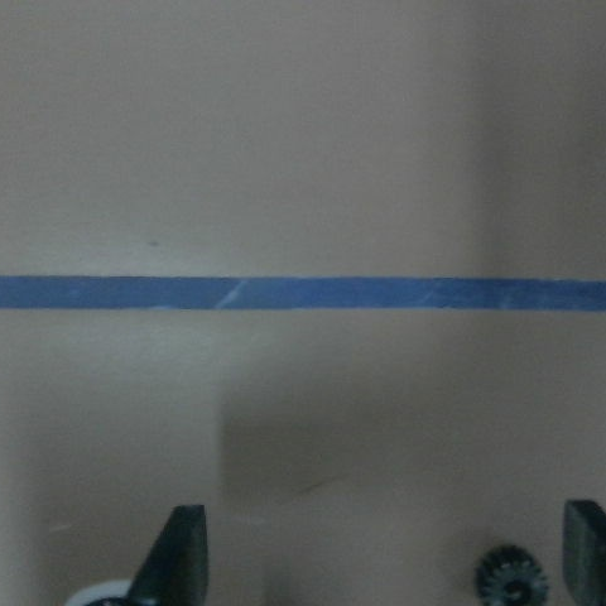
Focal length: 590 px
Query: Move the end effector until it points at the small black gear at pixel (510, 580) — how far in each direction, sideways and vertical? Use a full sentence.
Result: In the plane perpendicular to the gripper's axis, the tool must move to align with the small black gear at pixel (510, 580) by 0.044 m right and 0.035 m down.
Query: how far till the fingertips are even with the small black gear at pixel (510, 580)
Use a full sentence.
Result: For the fingertips to be even with the small black gear at pixel (510, 580), the arm must advance 0.026 m.
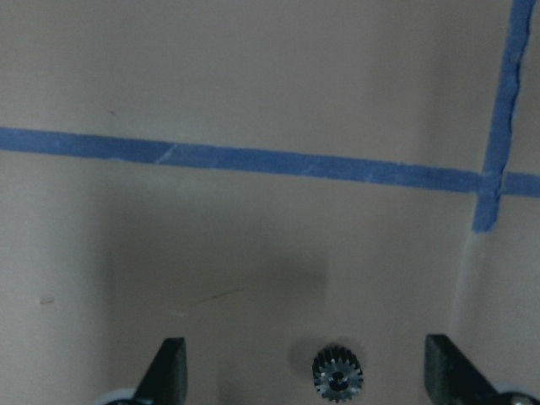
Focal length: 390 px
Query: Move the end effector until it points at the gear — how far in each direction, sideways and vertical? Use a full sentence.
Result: In the plane perpendicular to the gripper's axis, the tool must move to align with the gear by 0.017 m right and 0.022 m down.
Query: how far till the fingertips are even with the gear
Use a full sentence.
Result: For the fingertips to be even with the gear, the arm must advance 0.013 m.
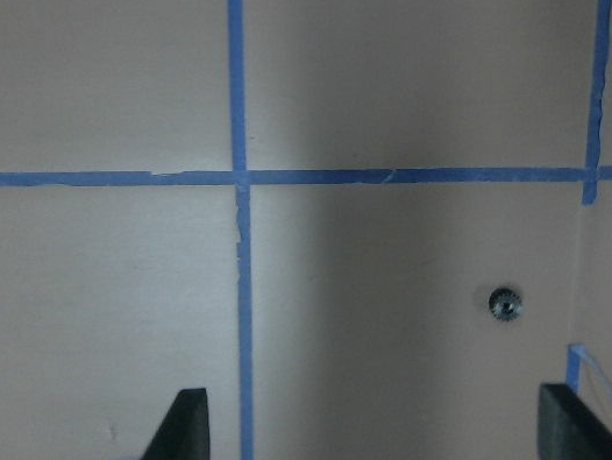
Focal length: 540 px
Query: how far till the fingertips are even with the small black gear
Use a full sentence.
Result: For the fingertips to be even with the small black gear, the arm must advance 0.222 m.
